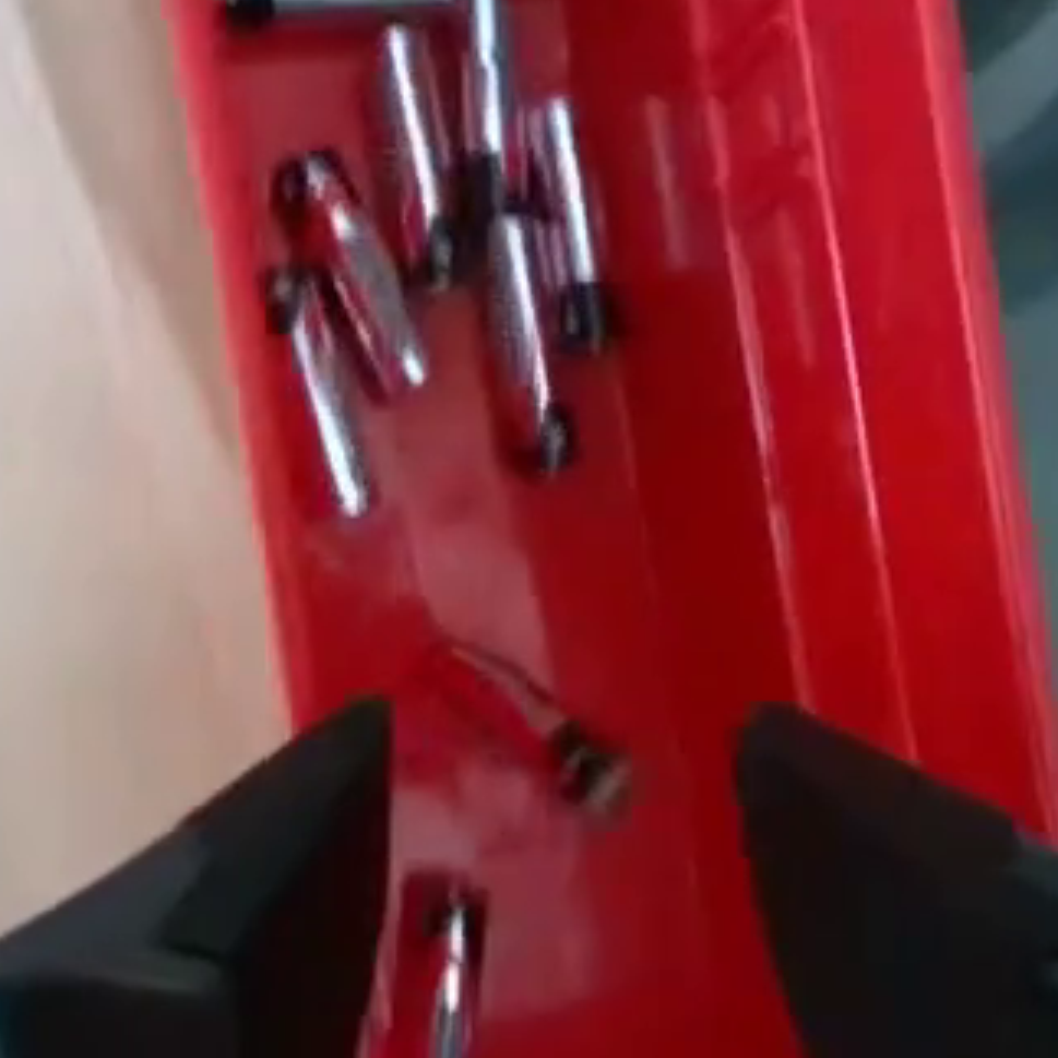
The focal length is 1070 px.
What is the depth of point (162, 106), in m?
0.229
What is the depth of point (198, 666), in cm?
22.6
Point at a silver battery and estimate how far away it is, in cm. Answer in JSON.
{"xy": [404, 76], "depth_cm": 21.2}
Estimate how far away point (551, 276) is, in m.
0.219
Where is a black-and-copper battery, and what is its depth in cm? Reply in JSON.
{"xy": [339, 247], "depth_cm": 20.5}
